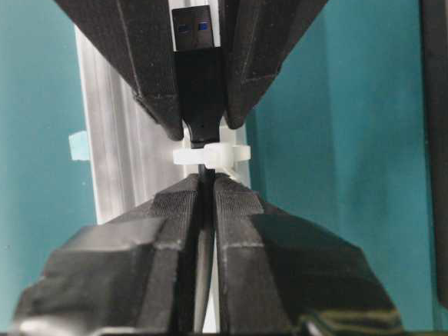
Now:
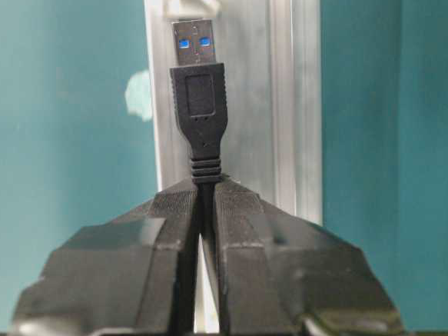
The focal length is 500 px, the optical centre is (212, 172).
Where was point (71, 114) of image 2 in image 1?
out of view
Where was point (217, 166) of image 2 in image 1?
moved
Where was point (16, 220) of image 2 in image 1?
out of view
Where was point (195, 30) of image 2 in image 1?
moved
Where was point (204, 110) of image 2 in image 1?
moved
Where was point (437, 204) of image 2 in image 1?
[364, 18]
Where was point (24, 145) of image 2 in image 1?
out of view
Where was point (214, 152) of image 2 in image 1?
moved
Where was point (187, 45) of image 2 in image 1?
moved
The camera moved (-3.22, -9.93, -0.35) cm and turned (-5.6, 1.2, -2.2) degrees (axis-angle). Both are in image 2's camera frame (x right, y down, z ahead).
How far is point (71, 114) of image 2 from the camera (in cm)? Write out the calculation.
Match in image 1: out of view, so can't triangulate
Depth by eye: about 19.0 cm
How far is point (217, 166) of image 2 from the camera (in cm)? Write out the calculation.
Match in image 1: it moved, so can't triangulate
Depth by eye: about 15.1 cm
